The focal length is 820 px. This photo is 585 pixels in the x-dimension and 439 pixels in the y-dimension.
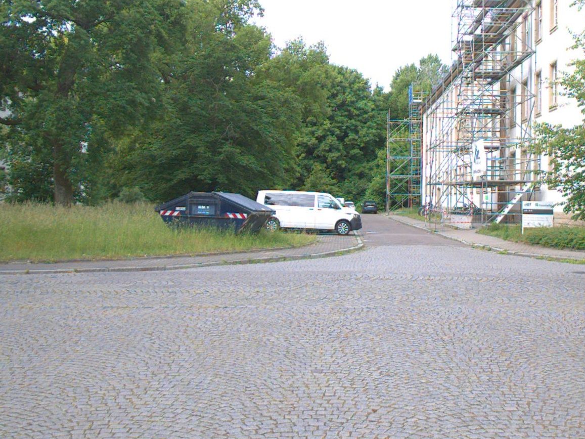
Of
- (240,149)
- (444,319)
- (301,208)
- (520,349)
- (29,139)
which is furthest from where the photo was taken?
(240,149)

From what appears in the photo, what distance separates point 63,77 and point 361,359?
3491 centimetres

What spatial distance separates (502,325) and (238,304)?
402 cm

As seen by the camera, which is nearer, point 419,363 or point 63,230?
point 419,363

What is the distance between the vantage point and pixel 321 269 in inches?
698

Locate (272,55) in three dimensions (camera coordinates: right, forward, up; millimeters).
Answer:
(-1574, 63990, 12208)

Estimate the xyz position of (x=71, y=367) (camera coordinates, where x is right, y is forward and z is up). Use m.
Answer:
(-2.02, 7.75, -1.29)

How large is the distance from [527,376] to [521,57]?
119 feet

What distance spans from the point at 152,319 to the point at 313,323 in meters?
2.08

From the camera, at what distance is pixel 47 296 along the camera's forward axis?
13344 millimetres

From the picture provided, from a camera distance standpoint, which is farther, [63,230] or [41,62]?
[41,62]

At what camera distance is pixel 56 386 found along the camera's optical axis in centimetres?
690

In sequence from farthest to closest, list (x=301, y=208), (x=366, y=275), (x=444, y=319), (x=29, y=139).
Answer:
(x=29, y=139) > (x=301, y=208) > (x=366, y=275) > (x=444, y=319)

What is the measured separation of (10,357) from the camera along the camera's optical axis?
8252 millimetres

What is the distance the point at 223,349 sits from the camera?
850 centimetres

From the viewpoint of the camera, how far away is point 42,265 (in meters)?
20.2

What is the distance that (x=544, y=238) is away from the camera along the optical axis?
2750cm

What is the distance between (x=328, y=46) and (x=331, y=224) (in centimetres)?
3197

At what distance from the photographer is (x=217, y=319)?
34.5ft

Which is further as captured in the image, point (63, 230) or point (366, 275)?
point (63, 230)

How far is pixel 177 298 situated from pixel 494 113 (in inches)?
1497

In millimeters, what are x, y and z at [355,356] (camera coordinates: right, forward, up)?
(614, 7969, -1275)

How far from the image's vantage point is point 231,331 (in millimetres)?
9654
